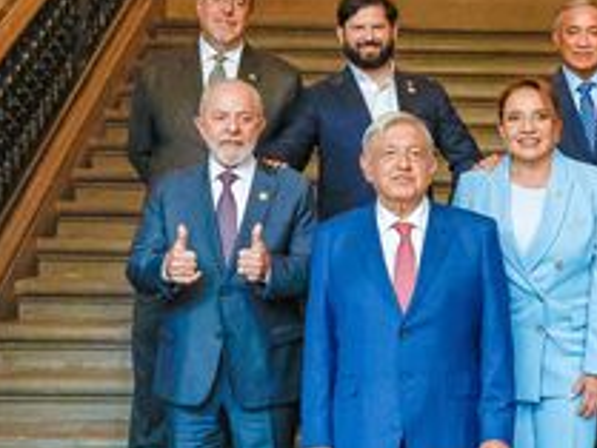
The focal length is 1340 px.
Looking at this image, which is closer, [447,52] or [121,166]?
[121,166]

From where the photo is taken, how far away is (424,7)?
9.90 metres

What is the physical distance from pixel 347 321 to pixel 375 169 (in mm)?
353

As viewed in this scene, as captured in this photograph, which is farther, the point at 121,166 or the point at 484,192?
the point at 121,166

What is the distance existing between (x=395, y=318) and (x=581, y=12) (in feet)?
4.41

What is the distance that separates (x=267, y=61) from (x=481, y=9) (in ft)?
19.6

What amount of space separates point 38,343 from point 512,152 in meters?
2.29

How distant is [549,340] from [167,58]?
1.65 metres

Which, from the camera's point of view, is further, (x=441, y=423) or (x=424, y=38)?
(x=424, y=38)

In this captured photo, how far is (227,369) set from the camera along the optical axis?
3.33m

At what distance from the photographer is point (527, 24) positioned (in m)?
9.82

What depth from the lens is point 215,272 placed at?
11.0 ft

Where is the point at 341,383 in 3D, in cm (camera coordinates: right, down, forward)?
(10, 37, 311)

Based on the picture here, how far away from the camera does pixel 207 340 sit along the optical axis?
333 cm

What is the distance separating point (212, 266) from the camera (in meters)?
3.35

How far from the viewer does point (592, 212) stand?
327 cm

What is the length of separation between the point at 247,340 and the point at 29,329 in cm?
189

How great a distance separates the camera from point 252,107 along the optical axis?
3337mm

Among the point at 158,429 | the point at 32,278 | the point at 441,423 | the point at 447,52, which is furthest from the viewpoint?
the point at 447,52

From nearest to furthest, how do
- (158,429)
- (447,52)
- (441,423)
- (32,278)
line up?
1. (441,423)
2. (158,429)
3. (32,278)
4. (447,52)

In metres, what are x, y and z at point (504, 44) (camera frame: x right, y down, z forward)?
(1.16, -1.03, 7.56)

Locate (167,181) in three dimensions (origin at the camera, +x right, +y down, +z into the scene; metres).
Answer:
(-0.32, -0.11, 3.42)

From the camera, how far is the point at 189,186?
11.2 feet
